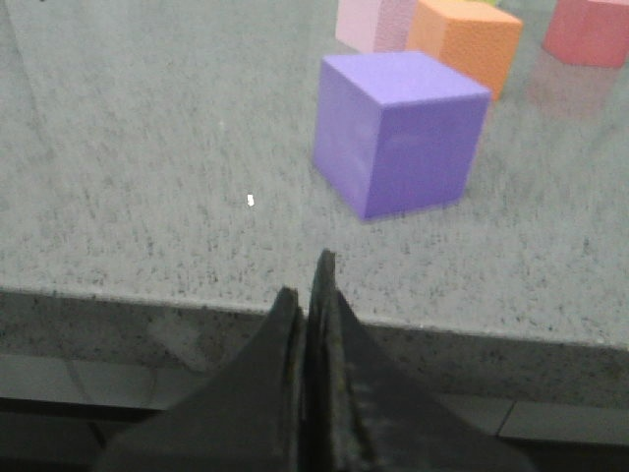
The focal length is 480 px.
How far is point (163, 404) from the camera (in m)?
0.208
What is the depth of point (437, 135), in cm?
22.0
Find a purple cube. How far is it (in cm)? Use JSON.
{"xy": [398, 131], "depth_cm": 20.9}
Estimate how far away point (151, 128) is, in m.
0.291
